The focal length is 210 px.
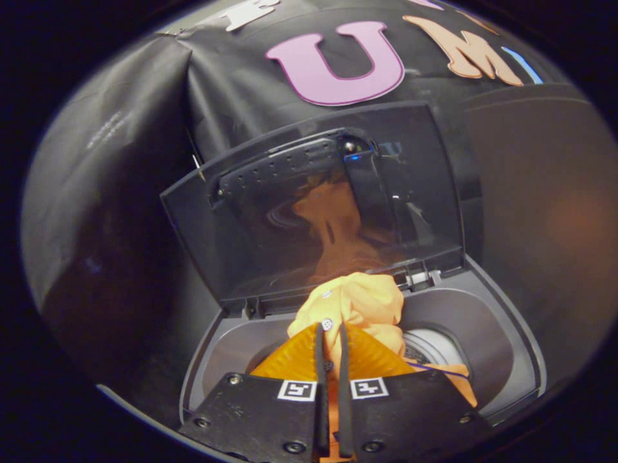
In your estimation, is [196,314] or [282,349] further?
[196,314]

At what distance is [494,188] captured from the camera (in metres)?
0.31

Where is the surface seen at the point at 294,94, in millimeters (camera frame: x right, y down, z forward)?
(-46, -362, 389)

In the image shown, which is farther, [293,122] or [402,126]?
[293,122]

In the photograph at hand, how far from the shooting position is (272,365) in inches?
3.21

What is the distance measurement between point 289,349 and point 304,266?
159 millimetres

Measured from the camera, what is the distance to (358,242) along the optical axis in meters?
0.23

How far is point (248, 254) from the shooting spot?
0.26 metres

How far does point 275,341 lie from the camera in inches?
8.76

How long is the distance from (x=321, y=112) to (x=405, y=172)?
1.036ft

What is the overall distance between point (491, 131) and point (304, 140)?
1.354 ft

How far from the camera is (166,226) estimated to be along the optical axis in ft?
1.14

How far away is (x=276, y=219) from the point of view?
0.24 m

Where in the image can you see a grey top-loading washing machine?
[497, 321]

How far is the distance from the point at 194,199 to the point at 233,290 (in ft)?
0.51

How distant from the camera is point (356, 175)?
0.21 metres

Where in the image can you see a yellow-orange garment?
(355,305)

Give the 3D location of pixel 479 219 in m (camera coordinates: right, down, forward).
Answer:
(0.417, -0.040, 0.398)
